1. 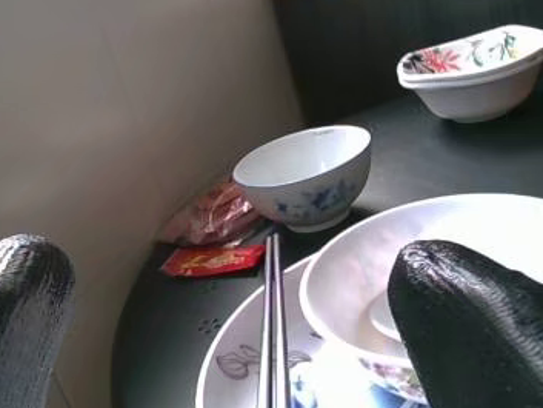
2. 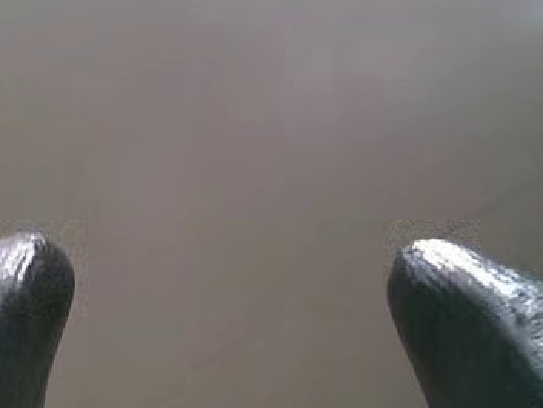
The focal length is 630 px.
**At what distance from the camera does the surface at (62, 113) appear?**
It's 299 mm away.

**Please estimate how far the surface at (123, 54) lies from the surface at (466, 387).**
Straight line: 268 mm.

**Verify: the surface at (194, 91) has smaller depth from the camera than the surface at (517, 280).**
No

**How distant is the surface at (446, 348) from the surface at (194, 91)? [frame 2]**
About 272 mm apart.

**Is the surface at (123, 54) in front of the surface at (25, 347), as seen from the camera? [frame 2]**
No

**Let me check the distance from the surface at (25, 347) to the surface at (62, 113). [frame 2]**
Just about 240 mm.

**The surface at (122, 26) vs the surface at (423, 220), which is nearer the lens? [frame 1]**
That would be the surface at (423, 220).

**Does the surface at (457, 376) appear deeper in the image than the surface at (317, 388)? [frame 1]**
No

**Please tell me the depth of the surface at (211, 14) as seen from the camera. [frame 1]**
721 mm, roughly.

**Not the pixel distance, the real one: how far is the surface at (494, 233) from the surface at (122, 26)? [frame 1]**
approx 375 mm

